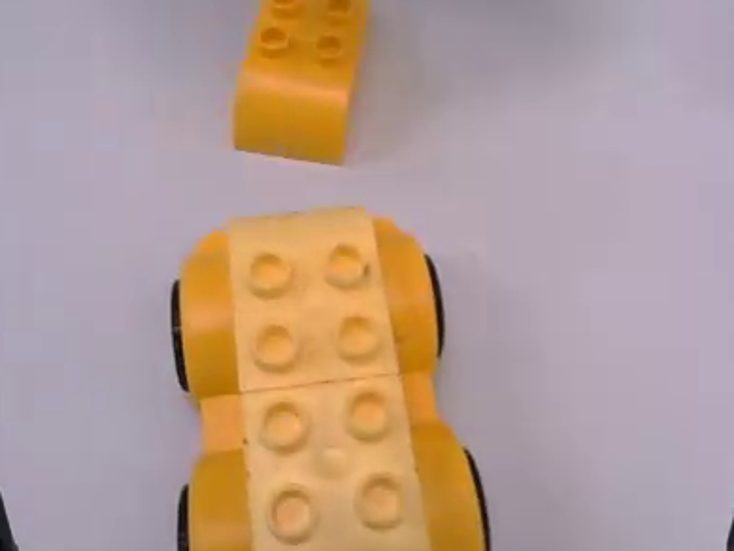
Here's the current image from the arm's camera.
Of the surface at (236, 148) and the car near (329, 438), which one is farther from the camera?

The surface at (236, 148)

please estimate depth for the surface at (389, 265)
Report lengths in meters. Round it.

0.17 m

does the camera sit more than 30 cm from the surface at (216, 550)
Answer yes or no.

No

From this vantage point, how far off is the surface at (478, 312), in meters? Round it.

0.20 m

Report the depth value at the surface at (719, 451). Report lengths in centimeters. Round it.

19 cm

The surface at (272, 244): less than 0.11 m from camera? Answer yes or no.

No

